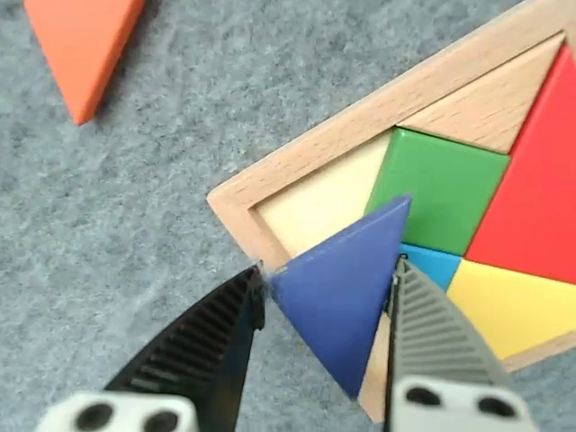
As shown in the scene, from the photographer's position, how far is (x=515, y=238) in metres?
0.133

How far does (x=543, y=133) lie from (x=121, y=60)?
4.95 inches

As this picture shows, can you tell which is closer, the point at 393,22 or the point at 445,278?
the point at 393,22

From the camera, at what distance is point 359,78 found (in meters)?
0.123

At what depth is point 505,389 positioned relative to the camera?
74 mm

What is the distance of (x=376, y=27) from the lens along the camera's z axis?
11.7 cm

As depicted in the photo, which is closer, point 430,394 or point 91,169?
point 430,394

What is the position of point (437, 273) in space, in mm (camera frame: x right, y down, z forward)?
(51, 19, 138)

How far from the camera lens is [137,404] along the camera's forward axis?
0.073 m

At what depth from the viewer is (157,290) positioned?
6.13 inches

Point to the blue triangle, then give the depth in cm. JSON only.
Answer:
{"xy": [342, 298], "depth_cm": 11.8}

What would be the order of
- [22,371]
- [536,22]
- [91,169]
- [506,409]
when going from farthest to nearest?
[22,371]
[91,169]
[536,22]
[506,409]

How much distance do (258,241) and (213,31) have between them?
0.216ft

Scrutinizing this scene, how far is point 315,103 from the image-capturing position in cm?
12.6

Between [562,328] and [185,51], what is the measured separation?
16.0cm

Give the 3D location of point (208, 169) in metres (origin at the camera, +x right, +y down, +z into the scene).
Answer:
(-0.026, -0.016, 0.136)

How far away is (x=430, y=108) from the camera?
0.117 metres

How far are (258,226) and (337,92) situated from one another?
49 mm
